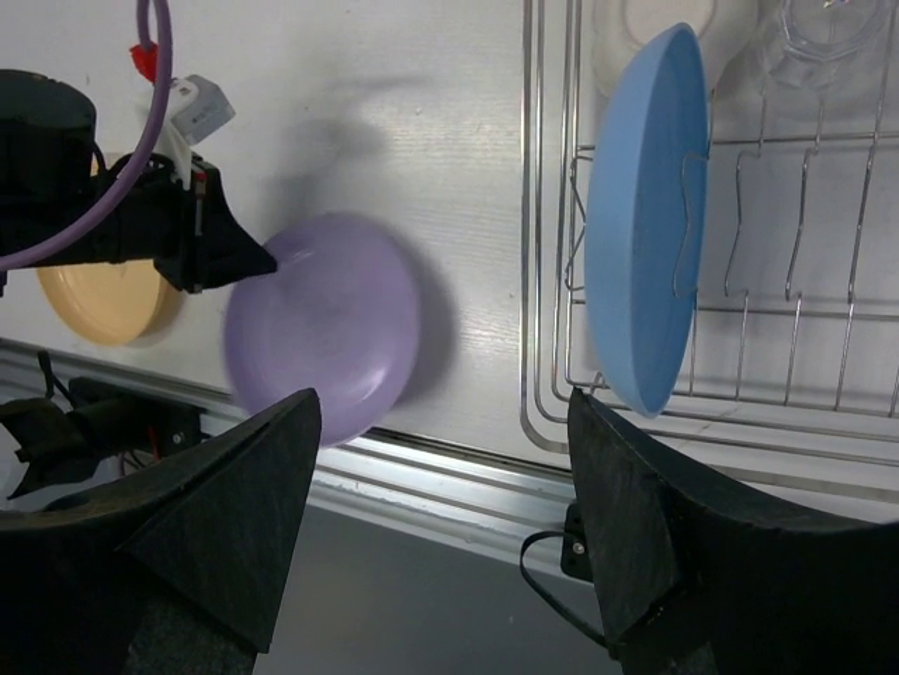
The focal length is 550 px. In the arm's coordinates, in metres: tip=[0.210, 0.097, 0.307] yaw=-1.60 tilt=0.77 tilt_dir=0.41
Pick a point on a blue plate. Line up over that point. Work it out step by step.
Blue plate: at (648, 182)
Spot straight below the gripper: (606, 288)
Error right in the picture ≈ 0.041 m
Error up in the picture ≈ 0.064 m
Picture right, in the arm's axes = (cos(yaw), sin(yaw)) = (cos(-1.60), sin(-1.60)) = (-0.029, -1.000)
Picture up, in the arm's axes = (-sin(yaw), cos(yaw)) = (1.000, -0.029)
Move = error right × picture right + error up × picture up = 0.041 × (-0.029, -1.000) + 0.064 × (1.000, -0.029) = (0.063, -0.043) m
New position = tip + move = (0.210, 0.097) + (0.063, -0.043) = (0.273, 0.054) m
Length of the move = √(0.063² + (-0.043)²) = 0.076 m
Lined up already (within 0.02 m)? 0.076 ≥ 0.02, so no
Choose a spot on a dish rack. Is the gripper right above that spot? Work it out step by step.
Dish rack: at (788, 383)
Spot straight below the gripper: (606, 288)
Error right in the picture ≈ 0.128 m
Error up in the picture ≈ -0.060 m
Picture right, in the arm's axes = (cos(yaw), sin(yaw)) = (cos(-1.60), sin(-1.60)) = (-0.029, -1.000)
Picture up, in the arm's axes = (-sin(yaw), cos(yaw)) = (1.000, -0.029)
Move = error right × picture right + error up × picture up = 0.128 × (-0.029, -1.000) + (-0.060) × (1.000, -0.029) = (-0.064, -0.126) m
New position = tip + move = (0.210, 0.097) + (-0.064, -0.126) = (0.146, -0.029) m
Length of the move = √((-0.064)² + (-0.126)²) = 0.141 m
Lined up (within 0.02 m)? 0.141 ≥ 0.02, so no
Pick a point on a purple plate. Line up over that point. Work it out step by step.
Purple plate: at (329, 324)
Spot straight below the gripper: (606, 288)
Error right in the picture ≈ -0.248 m
Error up in the picture ≈ -0.042 m
Picture right, in the arm's axes = (cos(yaw), sin(yaw)) = (cos(-1.60), sin(-1.60)) = (-0.029, -1.000)
Picture up, in the arm's axes = (-sin(yaw), cos(yaw)) = (1.000, -0.029)
Move = error right × picture right + error up × picture up = -0.248 × (-0.029, -1.000) + (-0.042) × (1.000, -0.029) = (-0.035, 0.249) m
New position = tip + move = (0.210, 0.097) + (-0.035, 0.249) = (0.175, 0.346) m
Length of the move = √((-0.035)² + 0.249²) = 0.251 m
Lined up already (within 0.02 m)? 0.251 ≥ 0.02, so no
